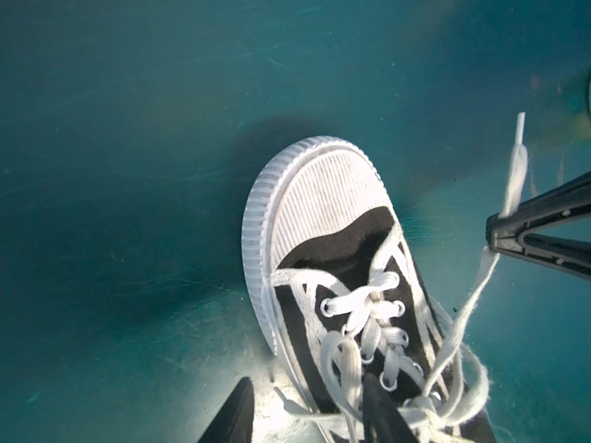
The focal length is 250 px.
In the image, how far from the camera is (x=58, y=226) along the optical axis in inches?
4.84

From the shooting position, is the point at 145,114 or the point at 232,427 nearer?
the point at 232,427

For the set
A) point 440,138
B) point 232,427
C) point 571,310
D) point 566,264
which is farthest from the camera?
point 571,310

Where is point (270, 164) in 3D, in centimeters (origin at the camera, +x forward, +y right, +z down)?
(13.0, -1.2, -2.6)

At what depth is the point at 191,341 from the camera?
136 millimetres

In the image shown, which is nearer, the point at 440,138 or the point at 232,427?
the point at 232,427

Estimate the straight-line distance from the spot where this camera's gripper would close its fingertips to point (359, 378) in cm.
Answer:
3.5

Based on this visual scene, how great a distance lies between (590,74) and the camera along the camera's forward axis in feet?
0.889

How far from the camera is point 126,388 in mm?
126

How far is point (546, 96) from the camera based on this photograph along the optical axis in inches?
9.63

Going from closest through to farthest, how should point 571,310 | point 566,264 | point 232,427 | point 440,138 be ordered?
point 232,427, point 566,264, point 440,138, point 571,310

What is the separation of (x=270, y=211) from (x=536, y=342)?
11.69 inches

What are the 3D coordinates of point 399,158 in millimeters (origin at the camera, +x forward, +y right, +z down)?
(186, 78, -43)

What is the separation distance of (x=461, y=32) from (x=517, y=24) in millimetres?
76

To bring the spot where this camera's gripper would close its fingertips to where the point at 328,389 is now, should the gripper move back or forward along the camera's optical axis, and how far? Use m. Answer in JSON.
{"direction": "forward", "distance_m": 0.020}

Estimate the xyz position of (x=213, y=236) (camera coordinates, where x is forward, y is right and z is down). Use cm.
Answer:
(14.3, -4.6, 0.9)

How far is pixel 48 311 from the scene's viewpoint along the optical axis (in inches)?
4.70

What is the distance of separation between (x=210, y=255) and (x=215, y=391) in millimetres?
73

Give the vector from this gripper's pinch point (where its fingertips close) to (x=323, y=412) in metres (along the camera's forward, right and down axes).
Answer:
(0.026, 0.010, 0.031)

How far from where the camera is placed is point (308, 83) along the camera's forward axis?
16.7 centimetres

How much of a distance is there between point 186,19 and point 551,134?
33.4 cm

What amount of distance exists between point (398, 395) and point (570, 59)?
36.8 cm

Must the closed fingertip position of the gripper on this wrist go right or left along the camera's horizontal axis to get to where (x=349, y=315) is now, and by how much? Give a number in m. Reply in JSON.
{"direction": "right", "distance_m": 0.024}

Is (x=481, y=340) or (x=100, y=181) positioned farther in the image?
(x=481, y=340)

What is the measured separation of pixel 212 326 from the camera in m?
0.140

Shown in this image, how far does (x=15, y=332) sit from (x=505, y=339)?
1.124 feet

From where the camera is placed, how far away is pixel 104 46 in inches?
5.27
